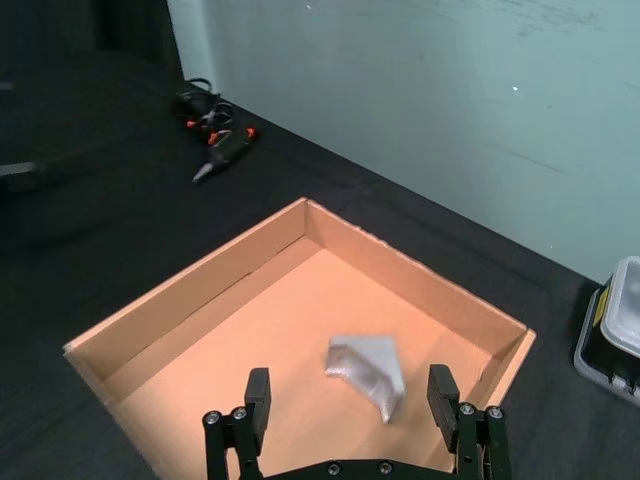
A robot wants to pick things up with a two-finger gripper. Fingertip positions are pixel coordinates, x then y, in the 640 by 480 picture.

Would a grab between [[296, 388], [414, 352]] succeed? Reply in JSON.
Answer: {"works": true}

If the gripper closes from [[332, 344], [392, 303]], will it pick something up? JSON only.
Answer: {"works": false, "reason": "finger_hits_object"}

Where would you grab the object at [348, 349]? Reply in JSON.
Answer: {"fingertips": [[317, 338], [423, 429]]}

